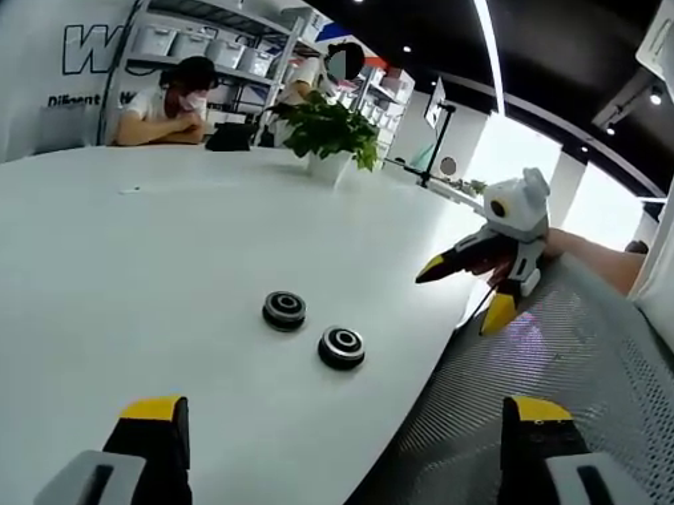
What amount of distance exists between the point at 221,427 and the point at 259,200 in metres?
0.507

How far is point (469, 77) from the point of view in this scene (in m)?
3.903

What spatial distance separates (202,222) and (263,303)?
0.212 meters

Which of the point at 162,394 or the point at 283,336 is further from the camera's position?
the point at 283,336

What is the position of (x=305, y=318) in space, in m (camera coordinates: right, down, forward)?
(-0.032, 0.065, 0.273)

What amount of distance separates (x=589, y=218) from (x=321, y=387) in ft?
19.240

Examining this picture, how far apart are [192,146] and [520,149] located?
546.7cm

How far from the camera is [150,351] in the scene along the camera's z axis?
0.184 m

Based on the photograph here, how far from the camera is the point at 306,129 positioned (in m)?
0.882

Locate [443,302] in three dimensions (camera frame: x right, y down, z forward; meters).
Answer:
(0.169, 0.078, 0.421)

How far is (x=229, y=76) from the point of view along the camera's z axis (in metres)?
2.156

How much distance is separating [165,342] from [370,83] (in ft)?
13.248

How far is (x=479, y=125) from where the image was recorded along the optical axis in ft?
15.214

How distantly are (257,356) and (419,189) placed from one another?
175.7cm

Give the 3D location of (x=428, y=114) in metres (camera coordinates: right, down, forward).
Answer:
(0.677, -1.063, 1.883)

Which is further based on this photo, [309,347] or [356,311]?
[356,311]

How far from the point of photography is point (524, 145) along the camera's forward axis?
4233mm

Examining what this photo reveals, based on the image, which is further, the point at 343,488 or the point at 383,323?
the point at 383,323

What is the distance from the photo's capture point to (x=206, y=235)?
1.251 feet

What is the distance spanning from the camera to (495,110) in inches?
174.73

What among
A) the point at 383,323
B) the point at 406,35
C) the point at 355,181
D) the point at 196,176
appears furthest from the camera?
the point at 406,35

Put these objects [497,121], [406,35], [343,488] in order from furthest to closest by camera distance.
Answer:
[497,121]
[406,35]
[343,488]

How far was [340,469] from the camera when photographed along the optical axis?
15.0 centimetres
